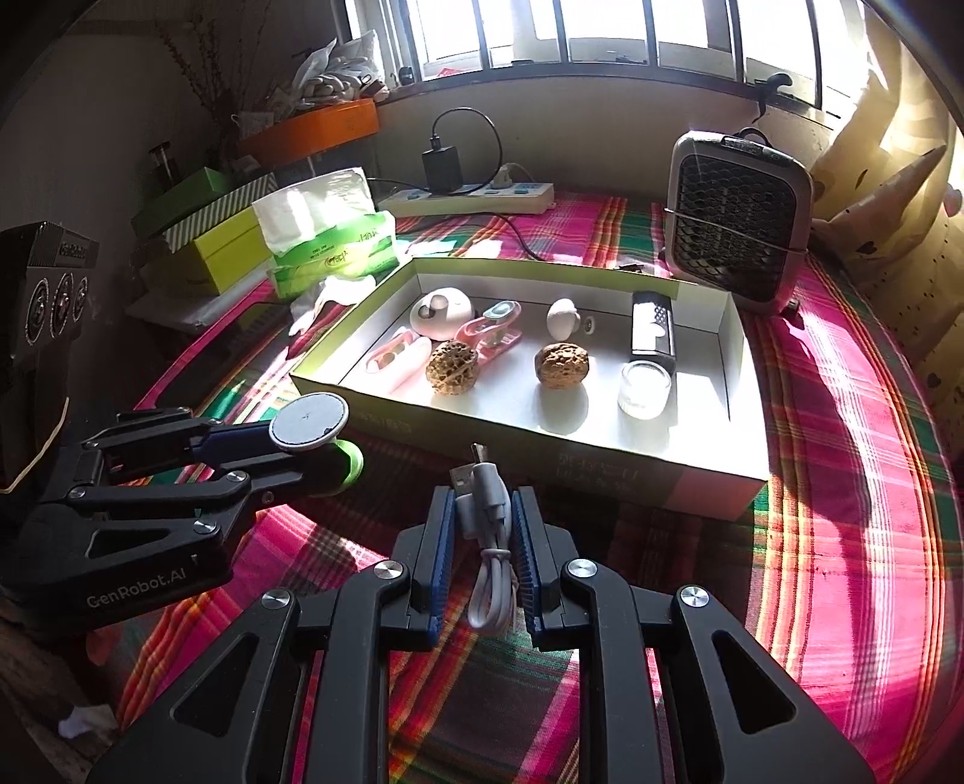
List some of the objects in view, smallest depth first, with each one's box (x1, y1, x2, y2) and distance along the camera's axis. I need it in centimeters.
1. shallow cardboard box: [292, 258, 769, 519]; 15.9 cm
2. gray electric heater: [666, 131, 812, 314]; 18.9 cm
3. pink plastic clip: [363, 327, 432, 393]; 21.2 cm
4. pink plastic clip: [454, 300, 522, 365]; 21.9 cm
5. white power strip: [378, 183, 554, 218]; 41.4 cm
6. orange box: [239, 99, 379, 168]; 44.3 cm

